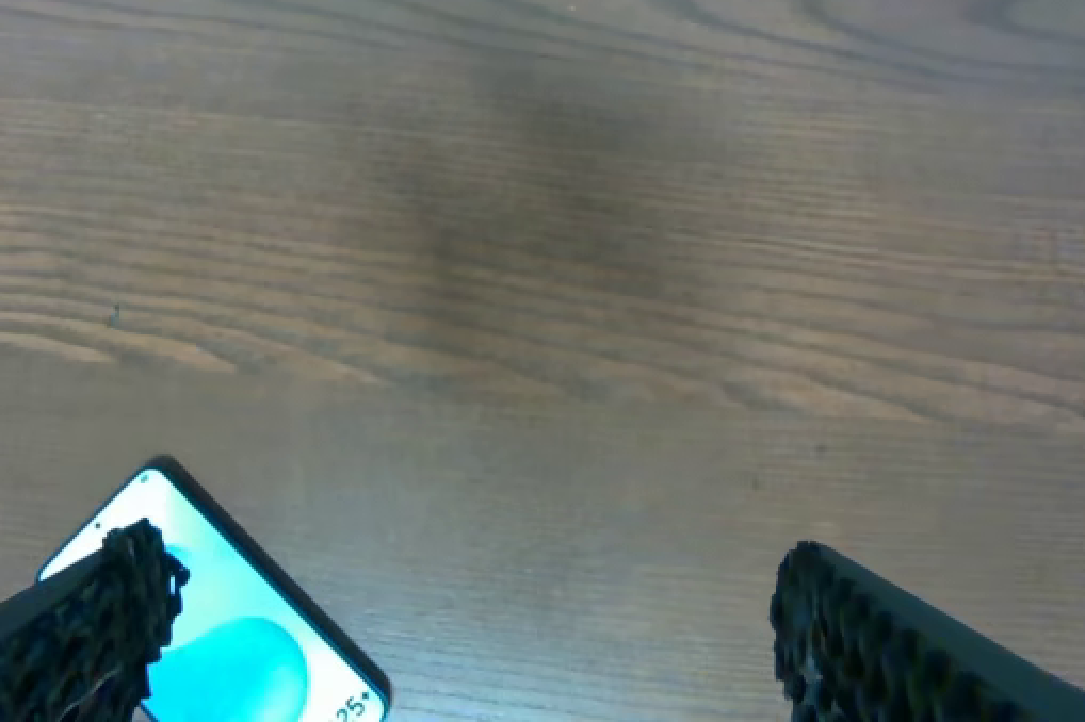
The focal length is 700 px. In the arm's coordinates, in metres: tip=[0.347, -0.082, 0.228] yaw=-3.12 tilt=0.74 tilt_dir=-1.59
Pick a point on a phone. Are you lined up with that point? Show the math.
Phone: at (224, 627)
Spot straight below the gripper: (451, 551)
Offset right in the picture ≈ -0.099 m
Offset up in the picture ≈ -0.033 m
Picture right, in the arm's axes = (cos(yaw), sin(yaw)) = (cos(-3.12), sin(-3.12)) = (-1.000, -0.022)
Picture up, in the arm's axes = (-sin(yaw), cos(yaw)) = (0.022, -1.000)
Move = offset right · picture right + offset up · picture up = -0.099 · (-1.000, -0.022) + (-0.033) · (0.022, -1.000) = (0.098, 0.035) m
Target = tip + move = (0.347, -0.082) + (0.098, 0.035) = (0.445, -0.047) m
Distance to move = √(0.098² + 0.035²) = 0.104 m
Lined up (within 0.02 m)? 0.104 ≥ 0.02, so no
